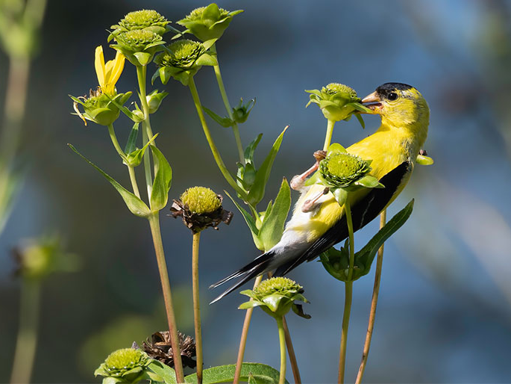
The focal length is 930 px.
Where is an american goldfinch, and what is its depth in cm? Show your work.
Pixel: (365, 203)
Endpoints: (214, 302), (426, 103)
Apparent span = √((426 − 214)² + (302 − 103)²) = 291 px
Physical span ≈ 11.8 cm
Distance = focal length × physical span ÷ apparent span = 930 × 11.8 ÷ 291 = 37.7 cm
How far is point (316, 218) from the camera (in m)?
0.376
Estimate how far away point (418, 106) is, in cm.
39.6
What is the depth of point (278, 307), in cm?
26.5
